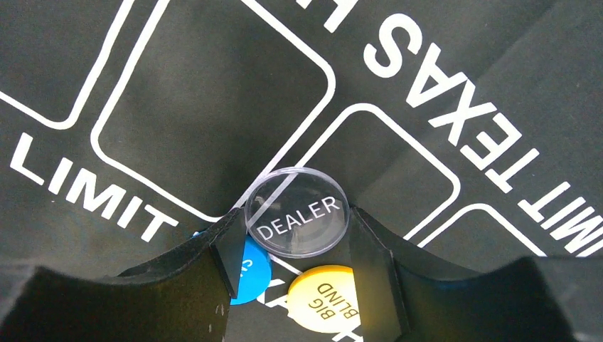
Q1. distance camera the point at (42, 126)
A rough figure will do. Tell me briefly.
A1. I'd estimate 13 cm.

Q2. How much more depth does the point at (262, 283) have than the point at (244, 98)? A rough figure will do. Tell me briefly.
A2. Around 4 cm, I think.

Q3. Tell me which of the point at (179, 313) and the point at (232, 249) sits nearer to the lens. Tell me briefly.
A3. The closer one is the point at (179, 313).

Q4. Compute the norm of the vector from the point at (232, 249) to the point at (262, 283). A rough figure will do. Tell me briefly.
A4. Straight line: 6 cm.

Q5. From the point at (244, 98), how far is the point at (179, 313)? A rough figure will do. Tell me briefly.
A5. I'd say 8 cm.

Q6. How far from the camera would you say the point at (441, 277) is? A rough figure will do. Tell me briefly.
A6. Around 7 cm.

